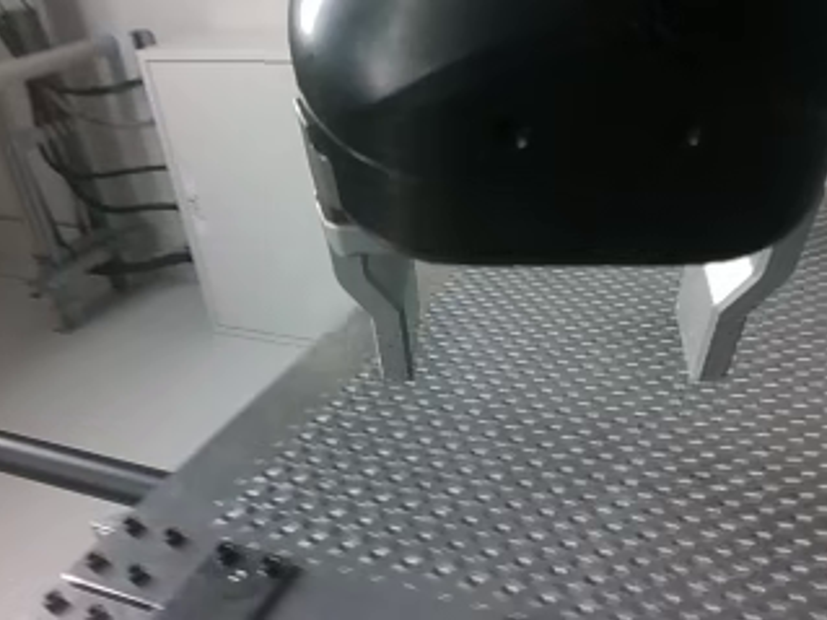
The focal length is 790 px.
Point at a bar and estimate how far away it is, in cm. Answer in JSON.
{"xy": [37, 460], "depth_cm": 57.3}
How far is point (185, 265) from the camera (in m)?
2.384
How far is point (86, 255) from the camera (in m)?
2.187
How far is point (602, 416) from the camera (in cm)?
54.2
